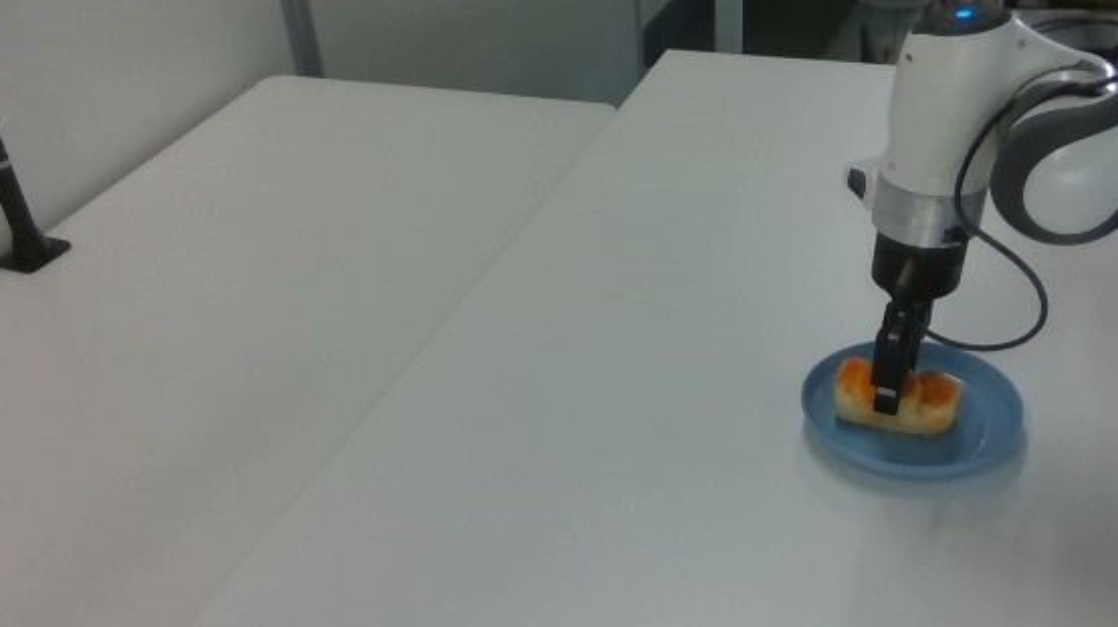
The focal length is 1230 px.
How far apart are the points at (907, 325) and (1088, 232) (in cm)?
19.9
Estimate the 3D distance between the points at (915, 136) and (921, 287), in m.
0.136
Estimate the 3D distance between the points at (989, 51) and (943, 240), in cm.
15.5
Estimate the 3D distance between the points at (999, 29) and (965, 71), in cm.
3.7
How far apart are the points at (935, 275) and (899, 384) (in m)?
0.098
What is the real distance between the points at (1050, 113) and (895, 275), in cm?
20.3
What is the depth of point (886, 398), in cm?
107.9
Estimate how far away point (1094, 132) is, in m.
0.827
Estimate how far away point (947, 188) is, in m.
0.955
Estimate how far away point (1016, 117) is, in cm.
89.0
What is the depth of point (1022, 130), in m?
0.864
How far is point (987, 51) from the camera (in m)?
0.894
